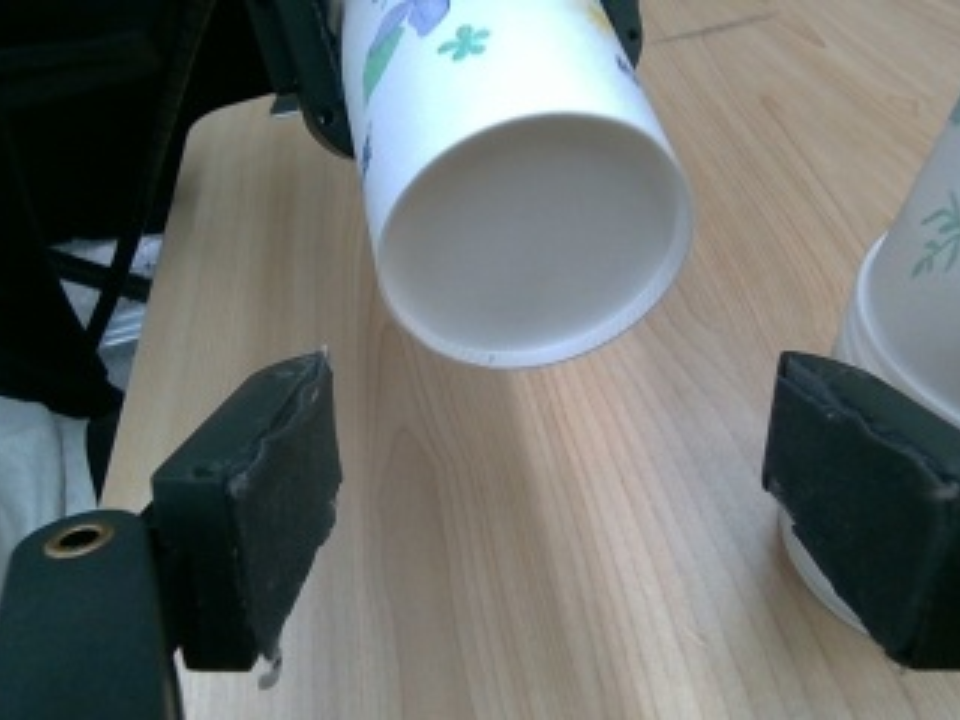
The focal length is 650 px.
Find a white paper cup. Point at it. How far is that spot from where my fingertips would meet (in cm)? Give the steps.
Where the fingertips would meet: at (550, 397), depth ≈ 11.2 cm
White paper cup: at (529, 199), depth ≈ 10.2 cm
Ahead = object depth - fingertip depth = 10.2 - 11.2 = -1.0 cm
Right of the fingertips ≈ -0.4 cm
Down from the fingertips ≈ -3.2 cm
Distance = √(ahead² + right² + down²) = √((-1.0)² + (-0.4)² + (-3.2)²) = 3.4 cm
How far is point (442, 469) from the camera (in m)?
0.243
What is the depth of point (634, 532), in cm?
21.5
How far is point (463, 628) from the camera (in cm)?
20.4
